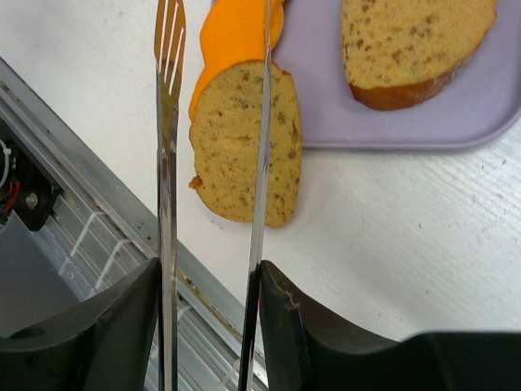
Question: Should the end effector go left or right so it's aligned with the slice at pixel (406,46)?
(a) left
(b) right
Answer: b

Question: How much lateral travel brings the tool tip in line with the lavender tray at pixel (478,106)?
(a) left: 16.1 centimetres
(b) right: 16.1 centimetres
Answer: b

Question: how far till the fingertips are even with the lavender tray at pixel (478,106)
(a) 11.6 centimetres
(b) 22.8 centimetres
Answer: a

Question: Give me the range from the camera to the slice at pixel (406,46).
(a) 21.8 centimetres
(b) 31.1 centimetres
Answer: a

